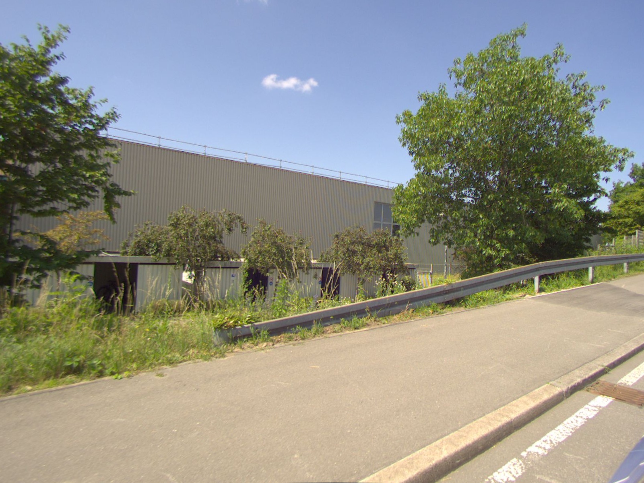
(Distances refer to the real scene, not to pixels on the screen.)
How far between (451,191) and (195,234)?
1265cm

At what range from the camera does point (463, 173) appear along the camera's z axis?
57.0ft

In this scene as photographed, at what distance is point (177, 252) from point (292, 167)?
1731cm

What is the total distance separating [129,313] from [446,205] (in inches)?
590

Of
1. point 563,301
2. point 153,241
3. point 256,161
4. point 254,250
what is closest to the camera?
point 563,301

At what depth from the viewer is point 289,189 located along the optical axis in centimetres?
3242

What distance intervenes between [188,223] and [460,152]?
1172cm

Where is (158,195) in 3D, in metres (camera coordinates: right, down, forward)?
(-10.76, -2.93, 26.61)

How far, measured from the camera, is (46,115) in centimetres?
644

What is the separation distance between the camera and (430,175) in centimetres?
1797

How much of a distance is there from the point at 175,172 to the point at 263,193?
664 centimetres

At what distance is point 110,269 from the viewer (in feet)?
67.9

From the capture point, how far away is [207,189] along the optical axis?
2850 centimetres

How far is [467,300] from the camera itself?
7585 mm

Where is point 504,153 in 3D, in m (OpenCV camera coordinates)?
(7.59, -3.53, 16.33)

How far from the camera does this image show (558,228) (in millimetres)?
19143

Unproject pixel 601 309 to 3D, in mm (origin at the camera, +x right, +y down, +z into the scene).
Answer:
(5233, 1225, 7330)

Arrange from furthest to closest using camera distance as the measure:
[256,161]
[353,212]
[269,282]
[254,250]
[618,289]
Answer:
1. [353,212]
2. [256,161]
3. [269,282]
4. [254,250]
5. [618,289]

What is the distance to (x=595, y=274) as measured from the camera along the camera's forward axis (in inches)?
487

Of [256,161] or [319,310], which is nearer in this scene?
[319,310]

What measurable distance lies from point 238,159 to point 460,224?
58.7 ft

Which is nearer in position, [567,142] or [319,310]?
[567,142]

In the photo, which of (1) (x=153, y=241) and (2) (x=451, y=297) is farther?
(1) (x=153, y=241)
